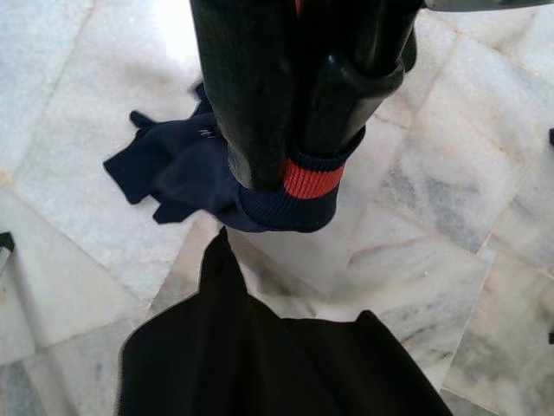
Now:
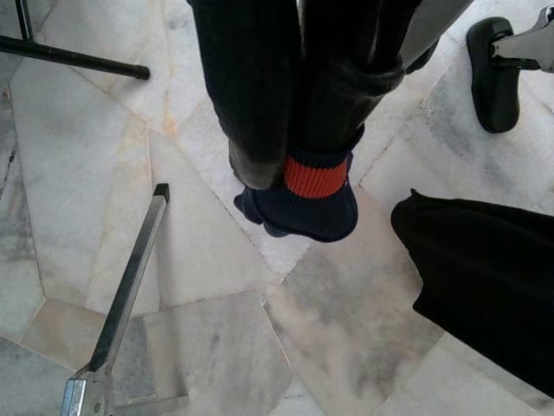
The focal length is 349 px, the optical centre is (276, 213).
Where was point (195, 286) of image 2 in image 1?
[66, 324]
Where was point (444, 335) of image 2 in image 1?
hidden
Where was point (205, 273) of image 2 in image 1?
[74, 311]
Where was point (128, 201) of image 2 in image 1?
out of view
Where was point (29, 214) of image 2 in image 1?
out of view
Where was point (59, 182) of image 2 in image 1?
out of view
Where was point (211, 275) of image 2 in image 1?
[80, 311]
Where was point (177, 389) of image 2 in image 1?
out of view
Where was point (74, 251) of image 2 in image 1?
out of view
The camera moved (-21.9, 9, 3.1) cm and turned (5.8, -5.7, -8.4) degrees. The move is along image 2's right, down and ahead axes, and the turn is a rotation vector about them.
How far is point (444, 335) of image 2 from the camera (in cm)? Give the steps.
Match in image 1: hidden, so can't triangulate
Depth: about 64.4 cm
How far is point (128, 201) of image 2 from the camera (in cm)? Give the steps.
Match in image 1: out of view, so can't triangulate
Depth: about 64.2 cm
